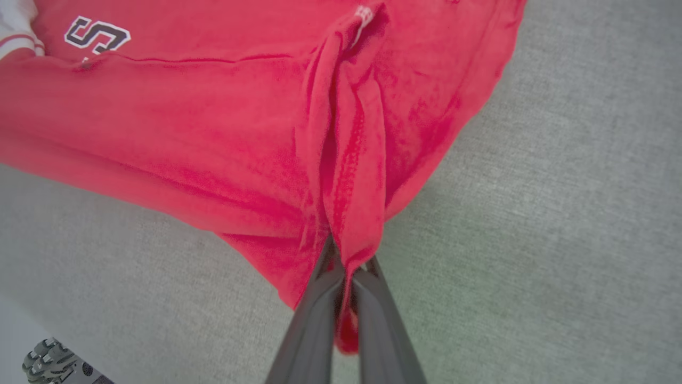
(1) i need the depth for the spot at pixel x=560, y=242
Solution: The distance between the lens and the spot at pixel x=560, y=242 is 12.5 cm.
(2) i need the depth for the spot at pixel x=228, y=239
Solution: The distance between the lens and the spot at pixel x=228, y=239 is 14.6 cm.
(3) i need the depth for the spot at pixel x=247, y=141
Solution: The distance between the lens and the spot at pixel x=247, y=141 is 14.5 cm.
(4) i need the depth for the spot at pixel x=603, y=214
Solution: The distance between the lens and the spot at pixel x=603, y=214 is 12.3 cm.
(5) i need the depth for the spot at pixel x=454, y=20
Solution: The distance between the lens and the spot at pixel x=454, y=20 is 13.0 cm.
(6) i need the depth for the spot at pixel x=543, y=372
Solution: The distance between the lens and the spot at pixel x=543, y=372 is 12.3 cm.
